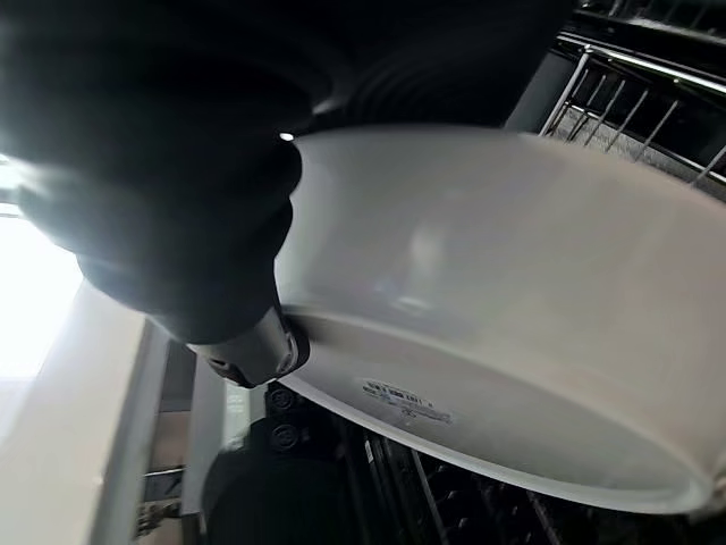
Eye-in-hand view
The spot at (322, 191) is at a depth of 84 millimeters.
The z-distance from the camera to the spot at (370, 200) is 79 millimeters.
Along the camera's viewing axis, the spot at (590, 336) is 70 millimeters out.
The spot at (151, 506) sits 177 millimeters from the camera.
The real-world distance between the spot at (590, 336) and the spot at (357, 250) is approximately 50 millimeters.
